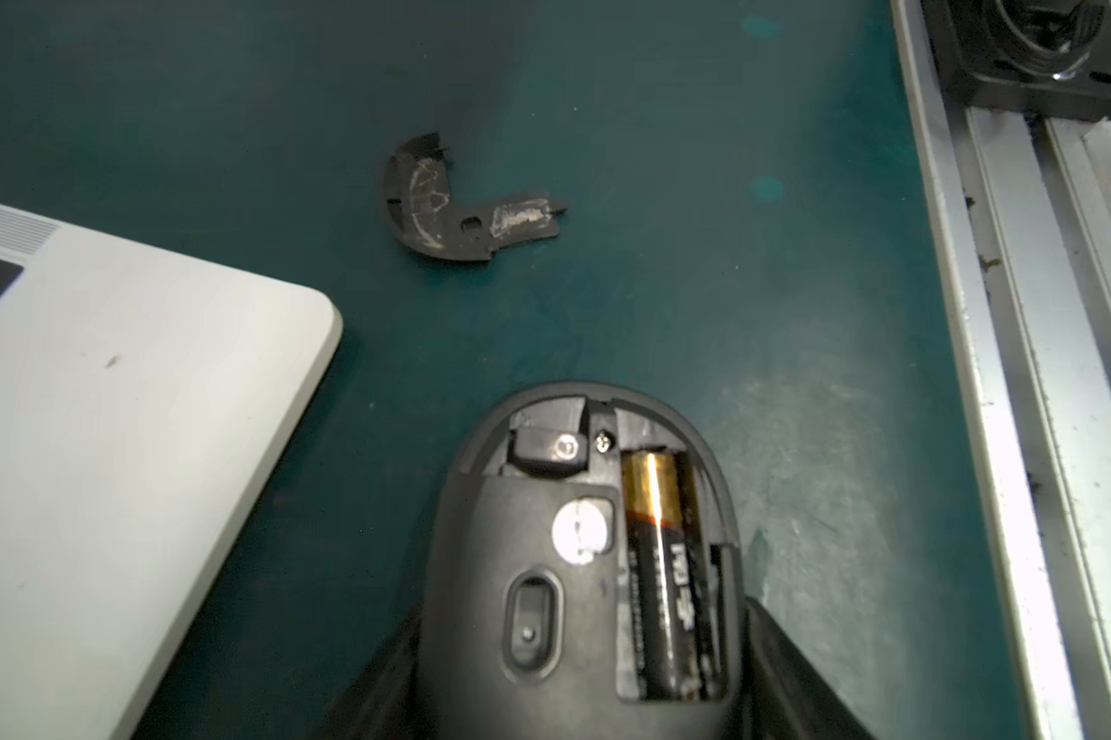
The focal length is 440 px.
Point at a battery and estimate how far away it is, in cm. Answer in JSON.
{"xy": [661, 578], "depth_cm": 7.2}
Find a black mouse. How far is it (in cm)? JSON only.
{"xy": [583, 608], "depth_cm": 6.8}
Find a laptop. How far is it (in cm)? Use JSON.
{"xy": [151, 360], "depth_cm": 11.4}
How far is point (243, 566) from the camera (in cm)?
10.1
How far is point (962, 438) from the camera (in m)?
0.118
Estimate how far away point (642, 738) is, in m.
0.061
